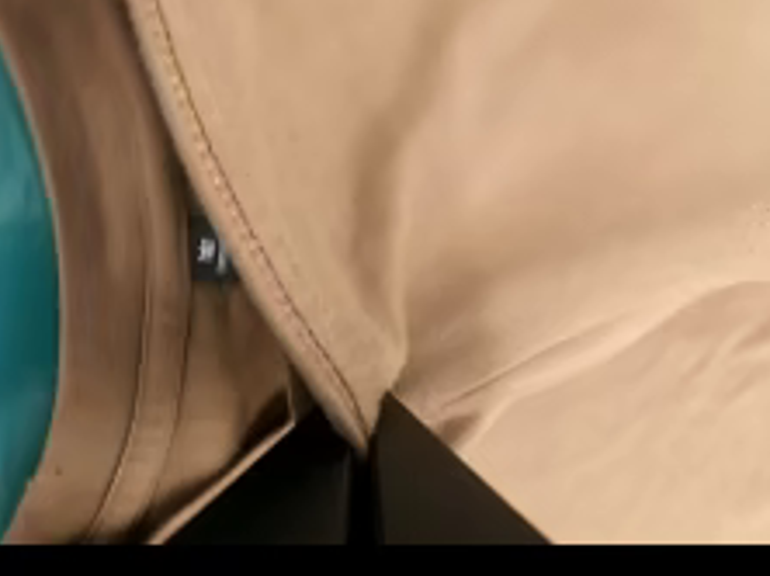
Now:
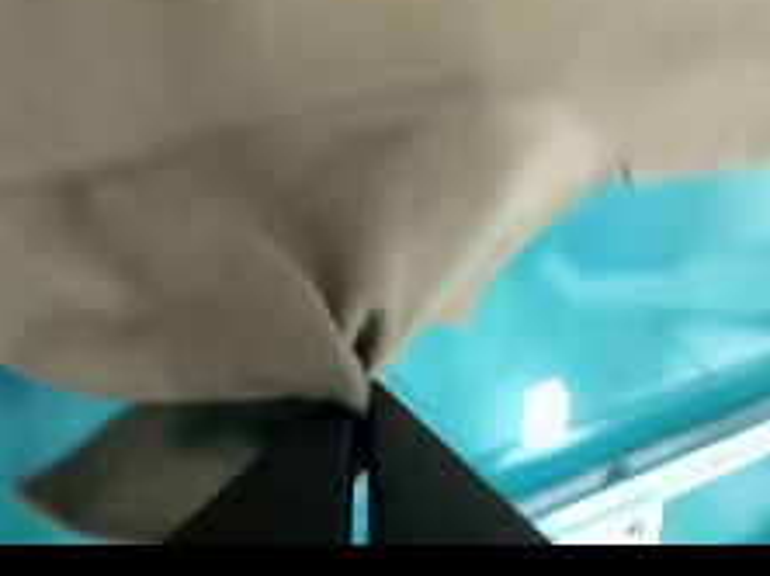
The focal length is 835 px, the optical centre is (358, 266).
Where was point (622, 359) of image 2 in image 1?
out of view
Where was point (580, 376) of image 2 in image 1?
out of view
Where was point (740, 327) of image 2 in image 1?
out of view
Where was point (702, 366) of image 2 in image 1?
out of view
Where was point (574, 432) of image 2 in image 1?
out of view
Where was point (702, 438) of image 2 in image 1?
out of view
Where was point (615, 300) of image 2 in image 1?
out of view
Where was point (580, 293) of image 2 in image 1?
out of view
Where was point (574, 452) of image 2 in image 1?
out of view
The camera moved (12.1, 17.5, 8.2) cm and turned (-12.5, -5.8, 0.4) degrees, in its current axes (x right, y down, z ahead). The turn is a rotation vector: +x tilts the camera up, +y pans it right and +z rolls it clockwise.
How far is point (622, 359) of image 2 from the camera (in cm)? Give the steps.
Same point in image 1: out of view, so can't triangulate
Estimated depth: about 39.3 cm
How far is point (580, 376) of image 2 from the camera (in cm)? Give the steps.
Same point in image 1: out of view, so can't triangulate
Estimated depth: about 38.5 cm
